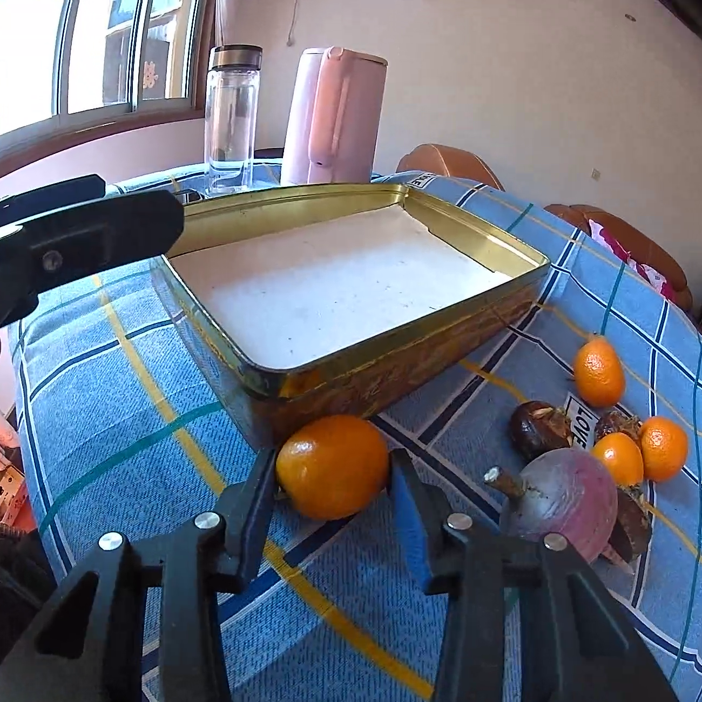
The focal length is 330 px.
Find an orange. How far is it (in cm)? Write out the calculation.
Pixel: (333, 466)
Opposite edges: (288, 496), (382, 436)
Span in pixels = sqrt((382 - 288)^2 + (496 - 436)^2) = 112 px
Actual span: about 3.7 cm
Depth = focal length * actual span / span in pixels = 330 * 3.7 / 112 = 10.9 cm
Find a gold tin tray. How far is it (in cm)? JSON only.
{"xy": [360, 378], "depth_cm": 12.6}
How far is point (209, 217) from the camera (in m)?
0.233
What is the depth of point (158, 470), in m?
0.120
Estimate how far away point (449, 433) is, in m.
0.153
